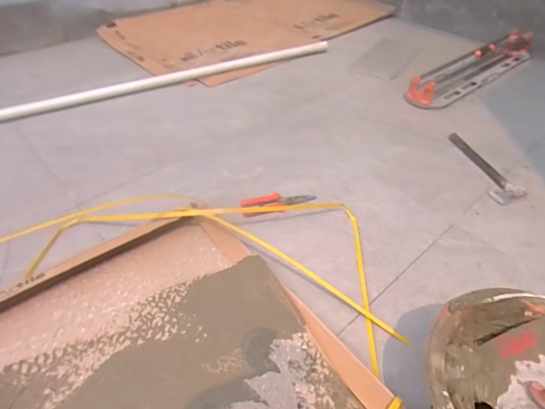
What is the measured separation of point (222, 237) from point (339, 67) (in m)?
0.885

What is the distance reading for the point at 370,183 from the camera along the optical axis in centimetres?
90.6

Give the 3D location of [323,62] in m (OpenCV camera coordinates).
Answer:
(0.182, -0.510, 1.347)

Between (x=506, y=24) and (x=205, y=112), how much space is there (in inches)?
52.09

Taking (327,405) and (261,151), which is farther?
(261,151)

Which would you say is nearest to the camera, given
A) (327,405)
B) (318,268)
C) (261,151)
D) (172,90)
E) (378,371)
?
(327,405)

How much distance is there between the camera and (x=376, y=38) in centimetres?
155.4

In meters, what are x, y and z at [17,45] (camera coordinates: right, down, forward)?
(-1.012, -0.631, 1.487)

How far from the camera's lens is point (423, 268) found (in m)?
0.733

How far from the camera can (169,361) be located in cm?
55.9

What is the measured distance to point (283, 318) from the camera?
0.615 meters

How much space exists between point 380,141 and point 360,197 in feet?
0.912

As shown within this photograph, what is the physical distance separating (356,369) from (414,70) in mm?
1159

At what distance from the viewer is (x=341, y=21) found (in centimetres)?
176.2

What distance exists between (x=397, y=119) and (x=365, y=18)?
878mm

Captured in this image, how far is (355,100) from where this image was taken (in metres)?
1.228

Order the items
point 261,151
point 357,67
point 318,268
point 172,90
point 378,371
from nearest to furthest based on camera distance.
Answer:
point 378,371, point 318,268, point 261,151, point 172,90, point 357,67

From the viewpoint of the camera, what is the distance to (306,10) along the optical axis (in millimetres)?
1833

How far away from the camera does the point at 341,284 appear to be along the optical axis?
2.281 ft

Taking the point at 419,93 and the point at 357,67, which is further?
the point at 357,67

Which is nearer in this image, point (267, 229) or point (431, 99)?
point (267, 229)

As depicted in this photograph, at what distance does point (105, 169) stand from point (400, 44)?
124.9 centimetres

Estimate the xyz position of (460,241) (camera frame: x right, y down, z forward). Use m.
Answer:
(0.392, 0.078, 0.778)
